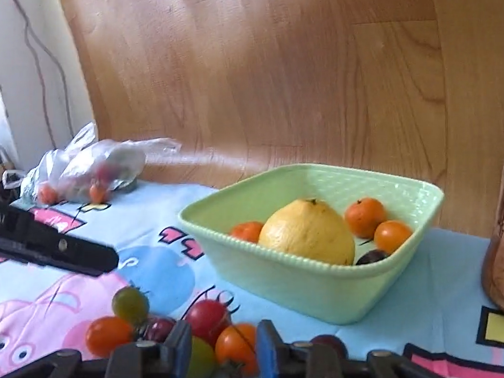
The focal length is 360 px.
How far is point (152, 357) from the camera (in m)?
0.096
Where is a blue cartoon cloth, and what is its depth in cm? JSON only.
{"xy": [4, 314], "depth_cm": 28.7}
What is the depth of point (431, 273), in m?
0.243
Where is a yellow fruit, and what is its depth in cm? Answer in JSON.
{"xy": [306, 229], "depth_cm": 21.9}
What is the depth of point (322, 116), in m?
0.388
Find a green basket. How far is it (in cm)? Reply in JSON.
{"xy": [336, 294], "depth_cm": 19.3}
